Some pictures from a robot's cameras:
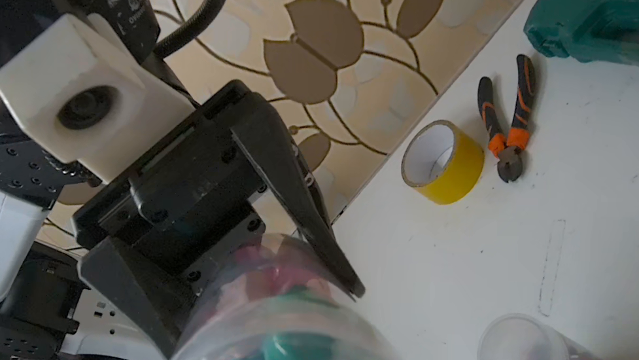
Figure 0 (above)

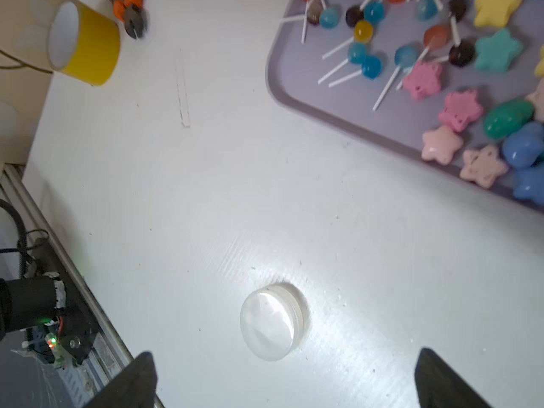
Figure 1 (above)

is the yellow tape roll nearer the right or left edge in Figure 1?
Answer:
left
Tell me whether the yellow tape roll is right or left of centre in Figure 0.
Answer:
right
